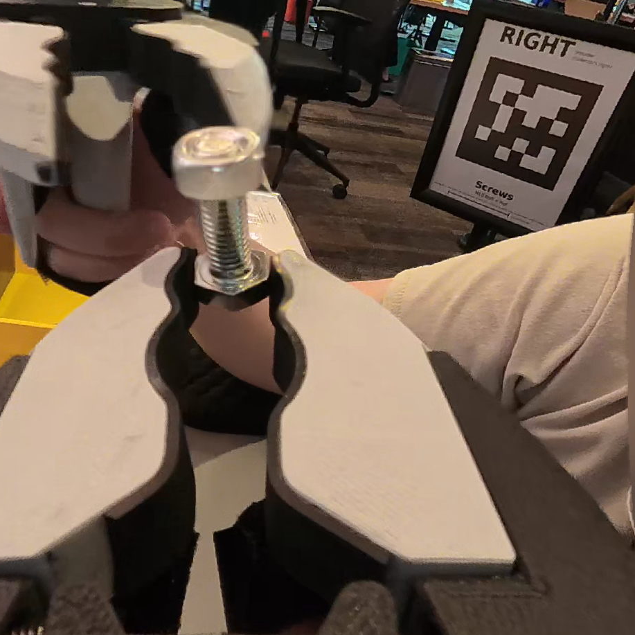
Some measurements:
Looking through the camera, the steel nut at (232, 274) is about twelve centimetres away.
The camera sees the steel bolt at (222, 219) at a depth of eleven centimetres.
Measured point to point, the steel nut at (232, 274) and pixel (230, 230) are one centimetre apart.
The extra depth of pixel (505, 42) over pixel (230, 230) is sixty-nine centimetres.
The camera sees pixel (587, 474) at a depth of thirty-six centimetres.
distance from the steel bolt at (222, 219) to pixel (505, 42) is roughly eighty-two centimetres
Pixel (142, 437) appears at a camera distance of eight centimetres.
The range from the camera to pixel (124, 65) is eighteen centimetres.
